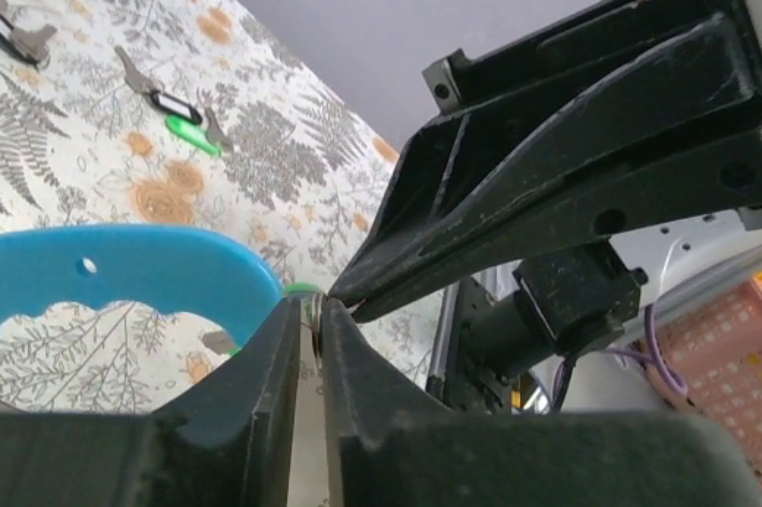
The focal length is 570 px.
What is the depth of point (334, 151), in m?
0.588
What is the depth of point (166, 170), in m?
0.396
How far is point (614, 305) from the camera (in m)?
0.408
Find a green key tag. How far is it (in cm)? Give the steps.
Position in the image: (179, 128)
Edge pixels: (165, 119), (220, 150)
Size in the image = sqrt((220 - 165)^2 + (150 - 119)^2) = 63 px
Real size: about 4.8 cm
Distance from the camera = focal length * real size / size in the image = 570 * 4.8 / 63 = 43.4 cm
